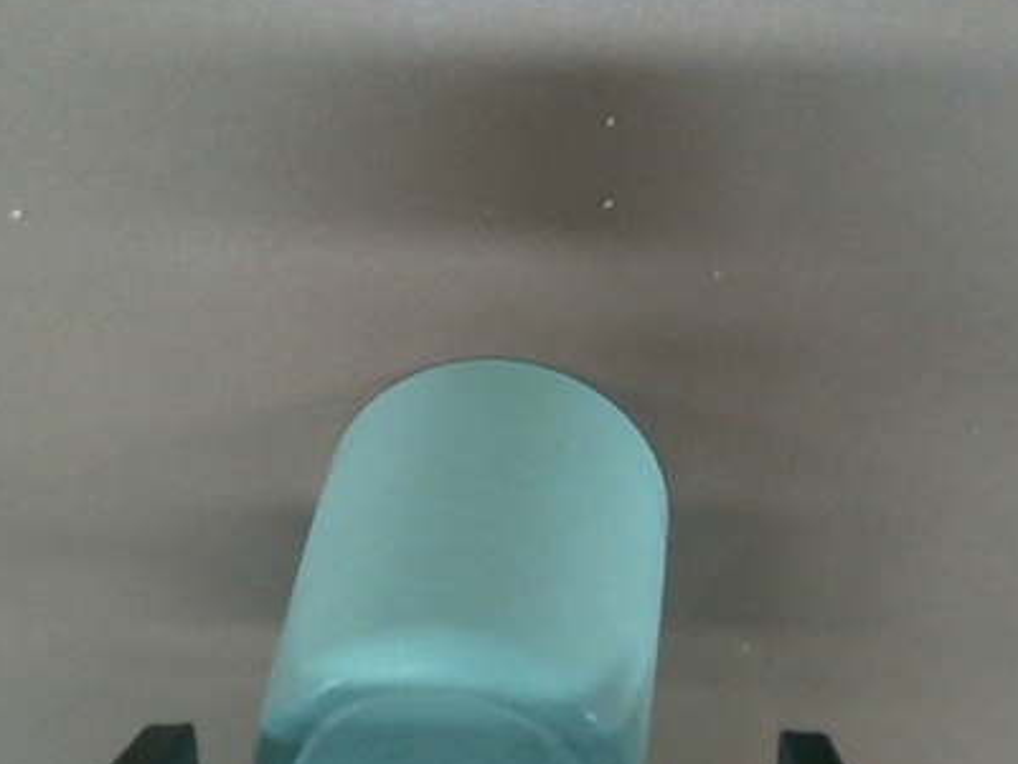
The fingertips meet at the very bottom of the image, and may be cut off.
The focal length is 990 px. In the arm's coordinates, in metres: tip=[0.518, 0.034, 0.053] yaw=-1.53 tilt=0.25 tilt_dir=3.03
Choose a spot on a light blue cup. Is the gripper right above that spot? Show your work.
Light blue cup: at (458, 704)
Where the gripper would land: (497, 754)
Offset right in the picture ≈ -0.002 m
Offset up in the picture ≈ 0.029 m
Picture right, in the arm's axes = (cos(yaw), sin(yaw)) = (cos(-1.53), sin(-1.53)) = (0.041, -0.999)
Picture up, in the arm's axes = (-sin(yaw), cos(yaw)) = (0.999, 0.041)
Move = offset right * picture right + offset up * picture up = -0.002 * (0.041, -0.999) + 0.029 * (0.999, 0.041) = (0.029, 0.003) m
Target = tip + move = (0.518, 0.034) + (0.029, 0.003) = (0.547, 0.037) m
Distance to move = sqrt(0.029^2 + 0.003^2) = 0.029 m
Lined up (within 0.02 m)? 0.029 >= 0.02, so no
